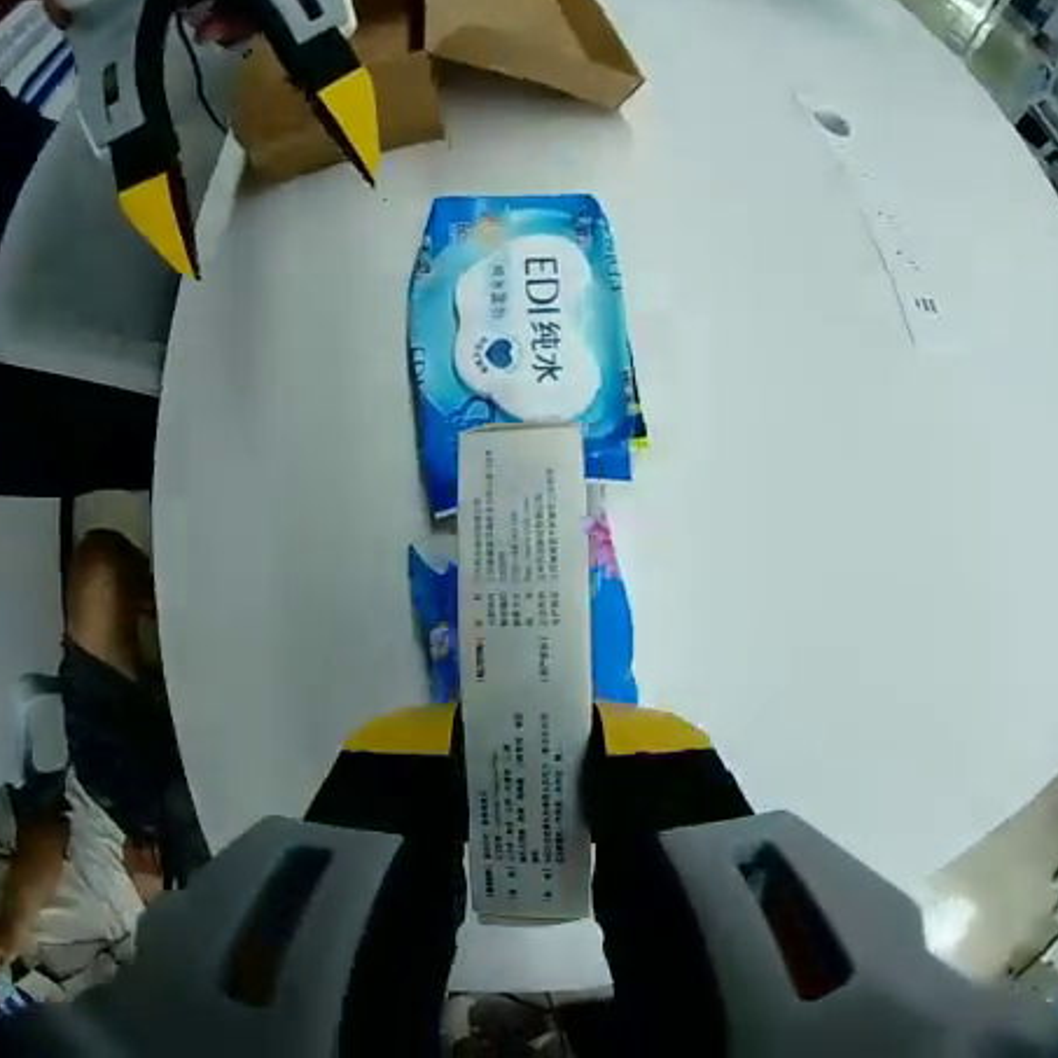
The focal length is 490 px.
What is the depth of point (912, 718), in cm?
23.5
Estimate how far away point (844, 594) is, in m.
0.252
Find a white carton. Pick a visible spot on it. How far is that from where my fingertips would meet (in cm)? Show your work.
Where the fingertips would meet: pixel (566, 689), depth ≈ 12.8 cm
White carton: pixel (519, 510), depth ≈ 10.7 cm
Forward = object depth - fingertip depth = 10.7 - 12.8 = -2.1 cm
Right of the fingertips ≈ -1.3 cm
Down from the fingertips ≈ -5.1 cm
Straight-line distance = sqrt(forward^2 + right^2 + down^2) = sqrt((-2.1)^2 + (-1.3)^2 + (-5.1)^2) = 5.7 cm
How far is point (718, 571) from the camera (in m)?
0.257
